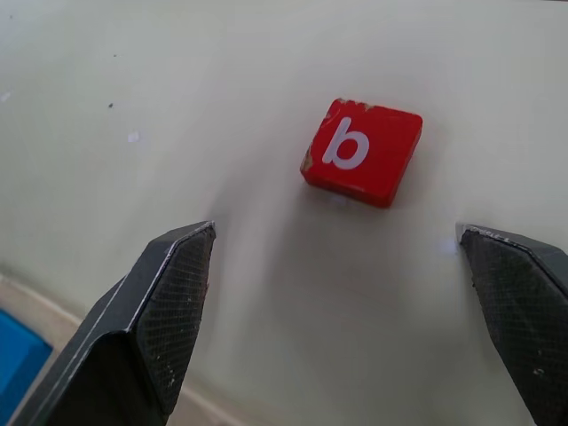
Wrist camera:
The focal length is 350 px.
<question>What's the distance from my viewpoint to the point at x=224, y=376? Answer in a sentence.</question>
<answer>I'd say 3.8 inches.</answer>
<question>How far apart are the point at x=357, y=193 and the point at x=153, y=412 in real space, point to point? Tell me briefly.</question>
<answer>Just about 2.9 inches.</answer>
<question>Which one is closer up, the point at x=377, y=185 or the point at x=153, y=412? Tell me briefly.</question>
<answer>The point at x=153, y=412, by the look of it.</answer>
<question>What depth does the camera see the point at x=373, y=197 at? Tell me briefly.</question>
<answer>Depth: 4.0 inches.</answer>
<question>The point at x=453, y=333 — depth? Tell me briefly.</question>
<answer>3.6 inches from the camera.</answer>
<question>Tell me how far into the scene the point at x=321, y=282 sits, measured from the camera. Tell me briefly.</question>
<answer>Roughly 4.0 inches from the viewpoint.</answer>
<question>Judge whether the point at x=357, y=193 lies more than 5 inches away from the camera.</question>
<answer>nope</answer>
